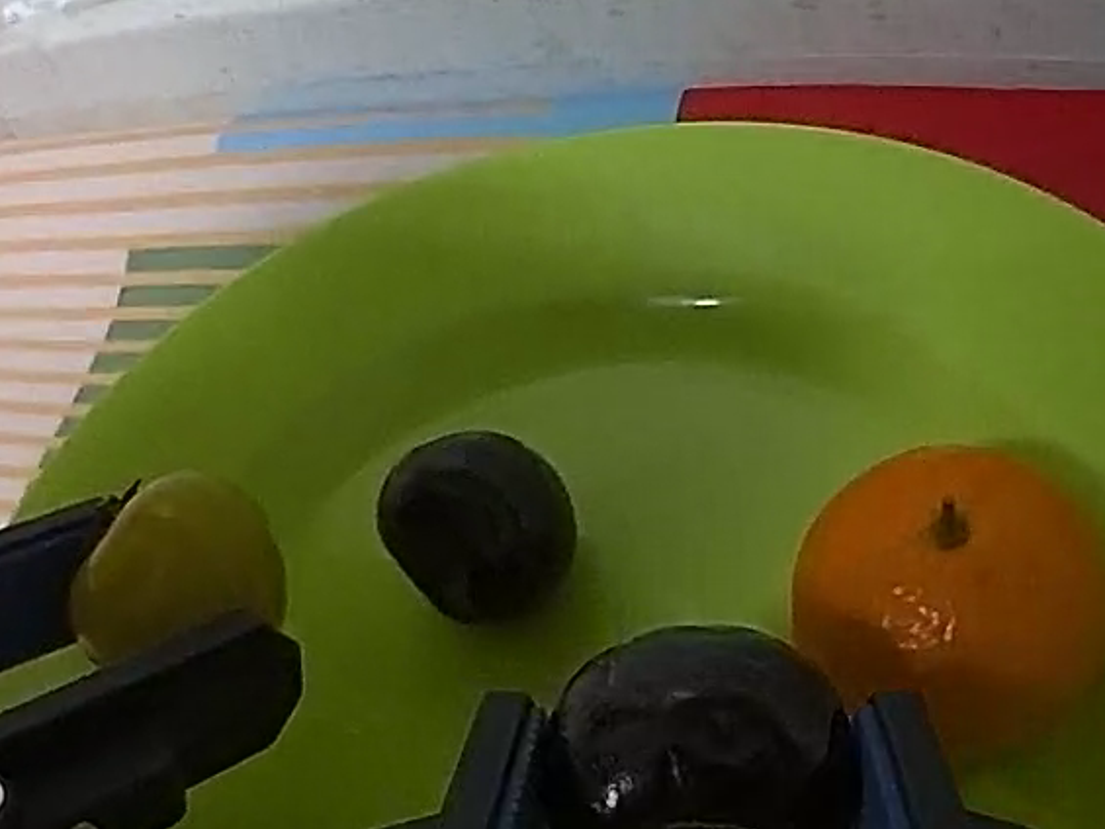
**Question:** If the photo is trimmed a little at a time from the top, which of the yellow-green fruit near (173, 558) or the dark round fruit near (697, 790) gets cut off first?
**Answer:** the yellow-green fruit

**Question:** If the small dark fruit near (480, 526) were nudged slightly to the left from the camera's view, would the small dark fruit near (480, 526) and the yellow-green fruit near (173, 558) end up further apart or closer together?
**Answer:** closer together

**Question:** Suppose the yellow-green fruit near (173, 558) is rotated so it points at the dark round fruit near (697, 790). Does it then point right or left in the camera's view?
**Answer:** right

**Question:** Suppose the dark round fruit near (697, 790) and the small dark fruit near (480, 526) swapped positions. From the camera's view, which side of the dark round fruit near (697, 790) would the small dark fruit near (480, 526) sit on, right or left?
**Answer:** right

